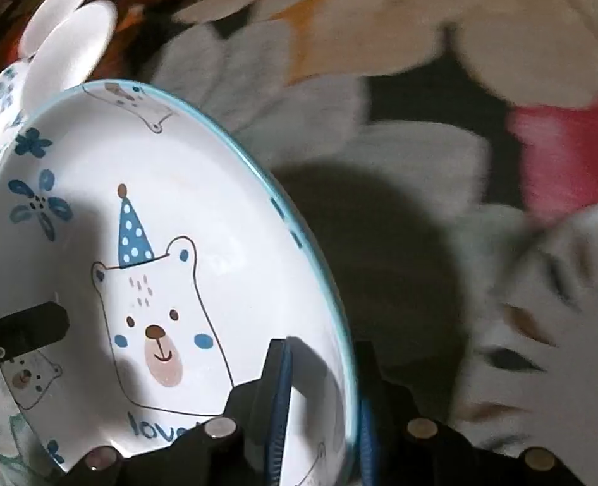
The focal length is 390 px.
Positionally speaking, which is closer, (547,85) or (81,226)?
(81,226)

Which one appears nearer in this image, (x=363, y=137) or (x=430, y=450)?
(x=430, y=450)

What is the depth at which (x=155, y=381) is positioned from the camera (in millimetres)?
151

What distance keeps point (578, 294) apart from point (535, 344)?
0.108 feet

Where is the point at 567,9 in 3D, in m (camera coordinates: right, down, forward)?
(0.185, -0.168, 0.186)

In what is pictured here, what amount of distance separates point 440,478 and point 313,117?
204 millimetres

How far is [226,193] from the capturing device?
0.401ft

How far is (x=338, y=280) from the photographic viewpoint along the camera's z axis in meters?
0.20

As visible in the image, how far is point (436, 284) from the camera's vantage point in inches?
7.29

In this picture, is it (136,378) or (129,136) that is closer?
(129,136)

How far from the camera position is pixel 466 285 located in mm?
180

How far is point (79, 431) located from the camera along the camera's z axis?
15.5cm

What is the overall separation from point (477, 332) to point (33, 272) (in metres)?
0.22

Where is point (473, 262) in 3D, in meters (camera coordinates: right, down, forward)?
(0.087, 0.009, 0.181)

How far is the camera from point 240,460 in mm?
71

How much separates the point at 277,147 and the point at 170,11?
7.63 inches

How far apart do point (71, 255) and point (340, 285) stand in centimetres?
13.4

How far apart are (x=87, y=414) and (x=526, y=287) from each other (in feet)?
0.72

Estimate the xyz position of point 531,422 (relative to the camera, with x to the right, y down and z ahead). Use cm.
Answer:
(11.5, 8.8, 15.2)

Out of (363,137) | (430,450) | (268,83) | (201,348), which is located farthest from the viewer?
(268,83)

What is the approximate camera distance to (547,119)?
0.18 meters

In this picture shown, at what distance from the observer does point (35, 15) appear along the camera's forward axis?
30.5 centimetres

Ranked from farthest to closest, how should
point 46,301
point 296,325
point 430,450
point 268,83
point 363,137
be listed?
point 268,83
point 363,137
point 46,301
point 296,325
point 430,450
